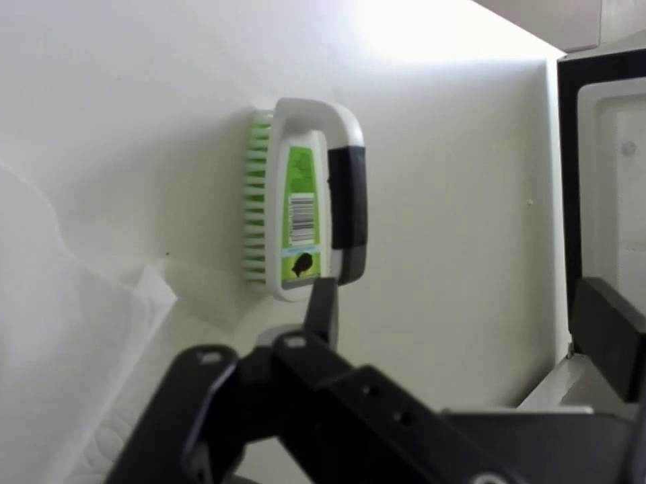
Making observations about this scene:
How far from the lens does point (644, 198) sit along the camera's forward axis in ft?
2.030

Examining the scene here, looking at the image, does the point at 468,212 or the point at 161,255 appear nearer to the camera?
the point at 161,255

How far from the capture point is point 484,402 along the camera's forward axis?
1.736 feet

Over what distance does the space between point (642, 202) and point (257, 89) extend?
22.81 inches

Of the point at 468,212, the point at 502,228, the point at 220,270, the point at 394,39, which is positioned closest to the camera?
the point at 220,270

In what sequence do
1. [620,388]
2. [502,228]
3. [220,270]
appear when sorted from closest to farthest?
[620,388]
[220,270]
[502,228]

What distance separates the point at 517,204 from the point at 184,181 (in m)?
0.430

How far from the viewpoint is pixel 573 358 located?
2.375 ft

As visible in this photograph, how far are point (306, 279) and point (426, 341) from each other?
19.4 centimetres

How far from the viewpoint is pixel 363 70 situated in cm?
32.7

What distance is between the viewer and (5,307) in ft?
0.596

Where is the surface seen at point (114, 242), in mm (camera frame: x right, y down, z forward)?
(-88, 0, 216)

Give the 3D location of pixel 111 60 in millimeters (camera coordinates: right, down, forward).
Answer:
(-86, -74, 209)

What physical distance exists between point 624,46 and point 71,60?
1.929 ft

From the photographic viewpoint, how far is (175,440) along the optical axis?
8.8cm

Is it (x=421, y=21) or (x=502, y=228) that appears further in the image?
(x=502, y=228)

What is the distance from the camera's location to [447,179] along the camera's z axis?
16.75 inches

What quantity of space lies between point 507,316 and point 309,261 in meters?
0.375

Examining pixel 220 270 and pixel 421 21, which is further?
pixel 421 21

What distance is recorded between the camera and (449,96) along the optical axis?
0.414m

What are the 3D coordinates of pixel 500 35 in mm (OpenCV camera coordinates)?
(177, -206, 479)

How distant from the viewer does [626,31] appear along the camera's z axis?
41.62 inches
